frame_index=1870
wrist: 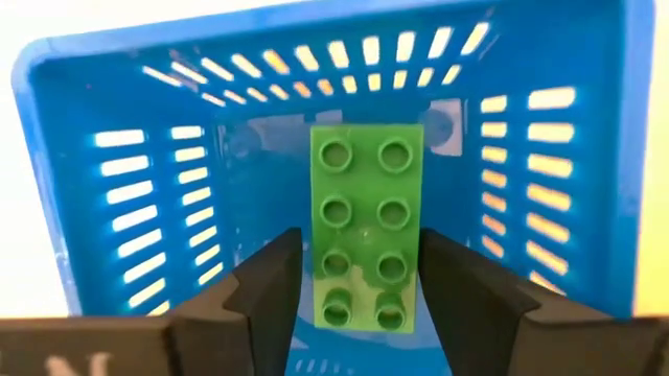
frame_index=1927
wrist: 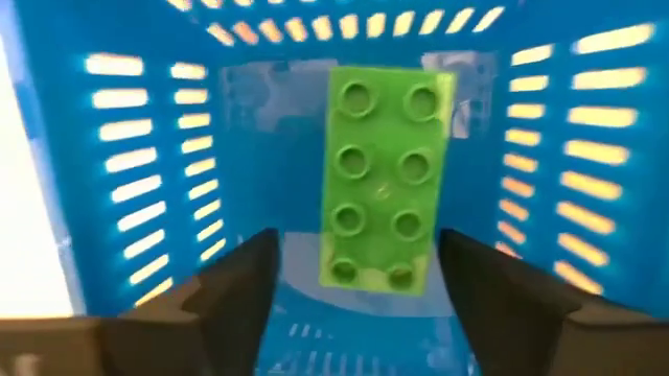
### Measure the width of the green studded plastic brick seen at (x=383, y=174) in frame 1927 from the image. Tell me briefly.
32 mm wide.

